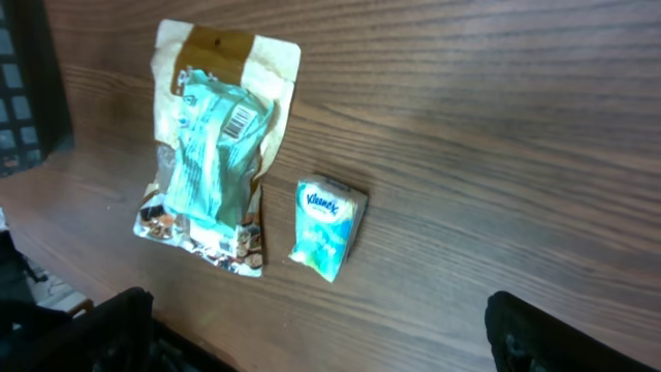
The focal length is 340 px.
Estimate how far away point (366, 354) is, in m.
0.320
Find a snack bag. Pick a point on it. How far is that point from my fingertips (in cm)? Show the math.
Where the fingertips would meet: pixel (326, 307), depth ≈ 9.5 cm
Snack bag: pixel (223, 71), depth ≈ 27.5 cm
Forward = object depth - fingertip depth = 27.5 - 9.5 = 18.0 cm
Right of the fingertips ≈ -8.6 cm
Down from the fingertips ≈ -12.8 cm
Straight-line distance = sqrt(forward^2 + right^2 + down^2) = sqrt(18.0^2 + (-8.6)^2 + (-12.8)^2) = 23.7 cm
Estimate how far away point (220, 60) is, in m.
0.277
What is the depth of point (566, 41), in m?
0.178
